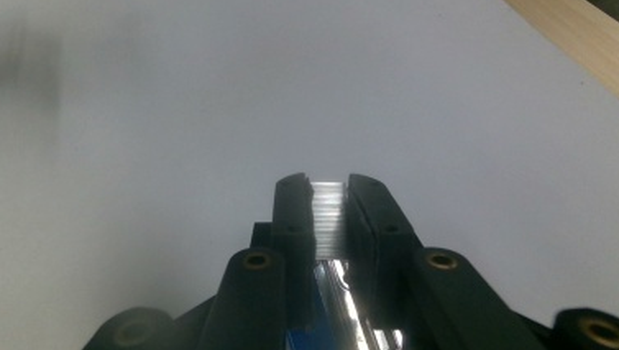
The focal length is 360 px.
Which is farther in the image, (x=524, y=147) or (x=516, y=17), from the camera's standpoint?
(x=516, y=17)

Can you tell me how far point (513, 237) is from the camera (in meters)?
0.176

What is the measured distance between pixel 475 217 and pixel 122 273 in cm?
17.6

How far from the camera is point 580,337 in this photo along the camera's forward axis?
0.056m

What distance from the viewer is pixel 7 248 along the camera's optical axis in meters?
0.174

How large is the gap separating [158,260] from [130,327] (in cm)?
12.3

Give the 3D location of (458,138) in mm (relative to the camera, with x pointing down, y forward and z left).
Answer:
(-21, 214, -88)

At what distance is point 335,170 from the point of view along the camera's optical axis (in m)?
0.201

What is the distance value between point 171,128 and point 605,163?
0.250 meters

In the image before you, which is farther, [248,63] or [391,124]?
[248,63]

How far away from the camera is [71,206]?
0.189 metres

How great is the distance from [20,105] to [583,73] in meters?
0.381

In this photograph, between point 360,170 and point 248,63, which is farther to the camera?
point 248,63

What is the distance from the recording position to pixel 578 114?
8.79 inches

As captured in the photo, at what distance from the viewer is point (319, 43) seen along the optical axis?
0.270 meters

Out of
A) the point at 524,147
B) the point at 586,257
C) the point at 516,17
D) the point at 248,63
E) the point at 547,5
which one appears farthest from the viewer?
the point at 547,5

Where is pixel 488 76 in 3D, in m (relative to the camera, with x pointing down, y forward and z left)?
(-0.066, 0.245, -0.120)

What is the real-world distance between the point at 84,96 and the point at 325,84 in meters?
0.166

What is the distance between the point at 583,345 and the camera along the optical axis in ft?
0.179

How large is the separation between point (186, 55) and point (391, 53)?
0.151 meters

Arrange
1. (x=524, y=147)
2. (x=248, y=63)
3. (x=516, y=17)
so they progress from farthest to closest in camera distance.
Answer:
1. (x=516, y=17)
2. (x=248, y=63)
3. (x=524, y=147)

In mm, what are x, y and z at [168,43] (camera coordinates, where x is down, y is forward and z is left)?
(-102, 274, 110)

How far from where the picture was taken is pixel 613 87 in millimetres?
266
